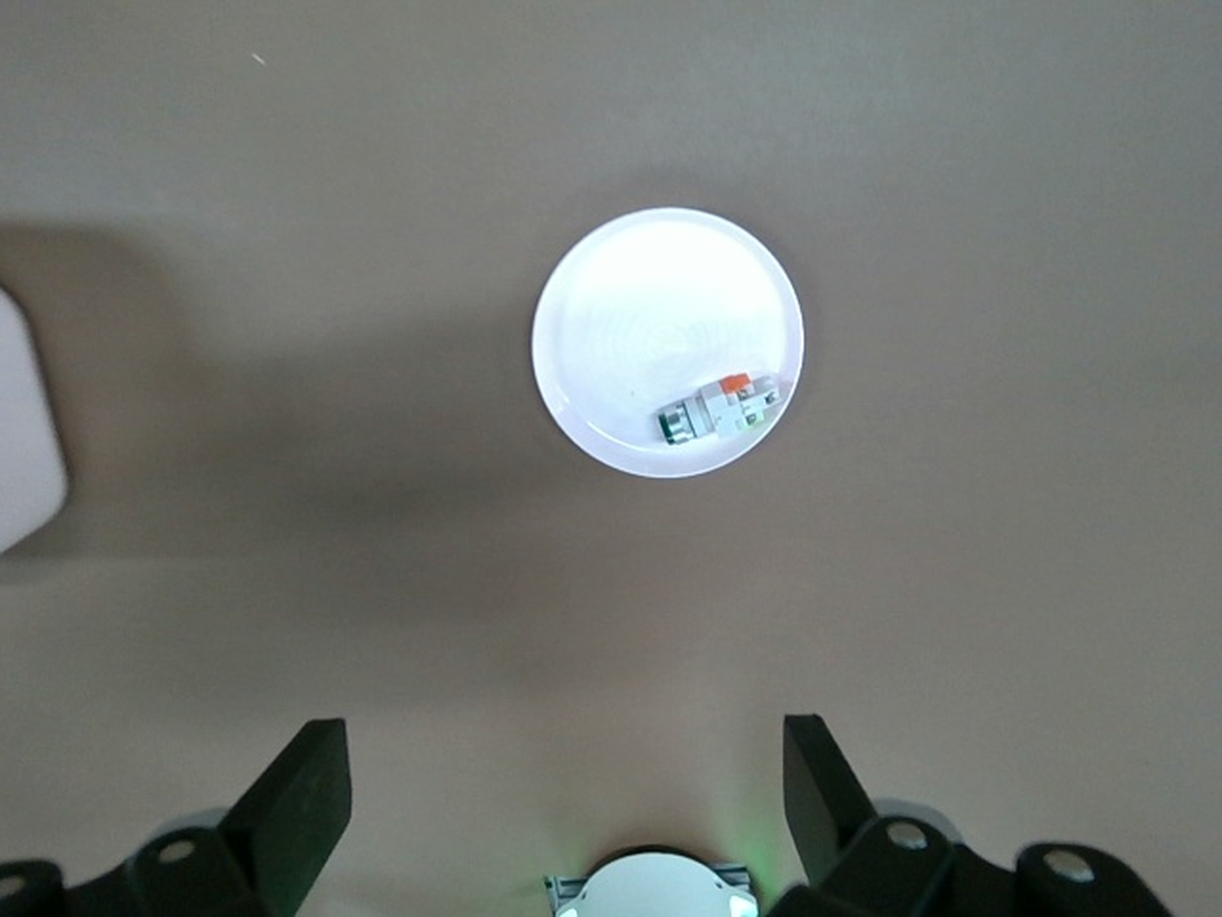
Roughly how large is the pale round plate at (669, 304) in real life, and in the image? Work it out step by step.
Real size ≈ 18.3 cm
Opposite edges: (533, 342), (802, 342)
Apparent size = 802 - 533 = 269 px
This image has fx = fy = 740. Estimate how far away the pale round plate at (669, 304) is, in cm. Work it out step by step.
Depth = focal length * real size / apparent size = 740 * 18.3 / 269 = 50.3 cm
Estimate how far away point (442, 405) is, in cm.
53.5
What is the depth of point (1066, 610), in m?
0.577
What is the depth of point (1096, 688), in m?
0.600
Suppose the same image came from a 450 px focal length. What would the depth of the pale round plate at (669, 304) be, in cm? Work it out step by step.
Depth = focal length * real size / apparent size = 450 * 18.3 / 269 = 30.6 cm
